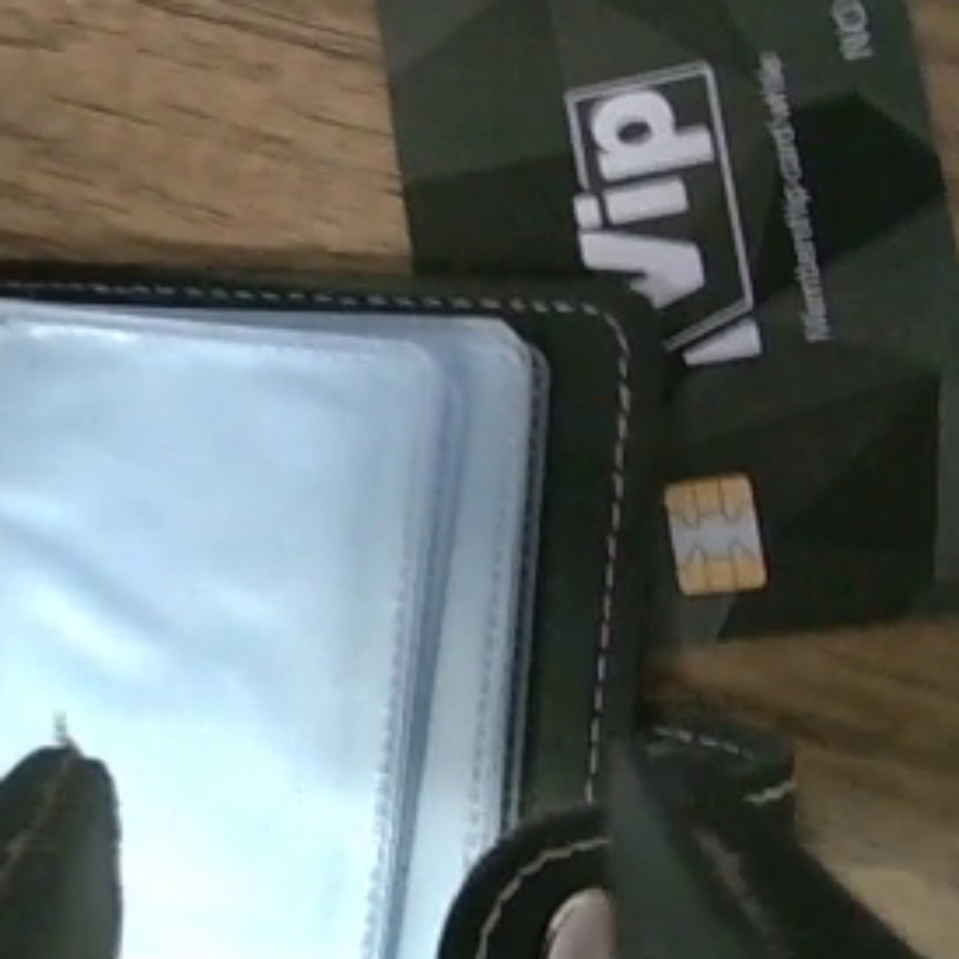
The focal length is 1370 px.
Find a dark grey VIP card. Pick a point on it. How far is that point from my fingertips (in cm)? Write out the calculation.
Where the fingertips would meet: pixel (362, 832), depth ≈ 9.5 cm
Dark grey VIP card: pixel (652, 61), depth ≈ 14.2 cm
Ahead = object depth - fingertip depth = 14.2 - 9.5 = 4.7 cm
Right of the fingertips ≈ 3.1 cm
Down from the fingertips ≈ -6.3 cm
Distance = sqrt(ahead^2 + right^2 + down^2) = sqrt(4.7^2 + 3.1^2 + (-6.3)^2) = 8.4 cm
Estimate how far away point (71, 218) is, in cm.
16.2
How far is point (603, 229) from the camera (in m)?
0.142
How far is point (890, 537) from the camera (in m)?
0.132
